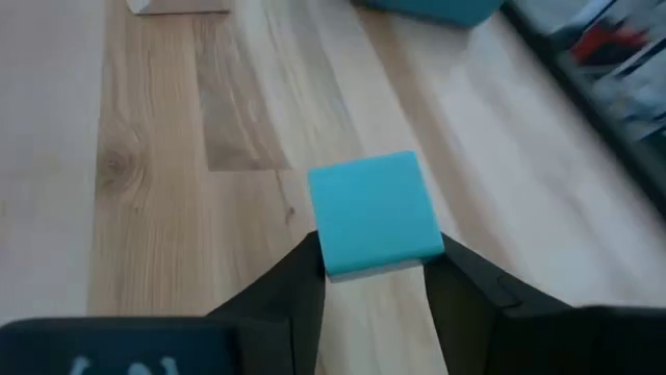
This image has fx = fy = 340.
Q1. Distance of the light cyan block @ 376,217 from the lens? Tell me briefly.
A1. Around 3.3 in.

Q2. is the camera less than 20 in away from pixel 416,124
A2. Yes.

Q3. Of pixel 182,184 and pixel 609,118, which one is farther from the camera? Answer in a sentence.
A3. That's pixel 609,118.

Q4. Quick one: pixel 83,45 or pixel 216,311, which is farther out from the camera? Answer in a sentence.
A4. My answer is pixel 83,45.

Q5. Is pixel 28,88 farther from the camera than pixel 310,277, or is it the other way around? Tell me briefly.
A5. Probably pixel 28,88.

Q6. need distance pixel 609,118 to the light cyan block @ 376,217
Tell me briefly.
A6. approx 14.1 in

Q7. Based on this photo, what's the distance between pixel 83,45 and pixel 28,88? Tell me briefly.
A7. Best guess: 1.4 in.

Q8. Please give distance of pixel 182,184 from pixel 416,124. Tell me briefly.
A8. About 6.1 in apart.

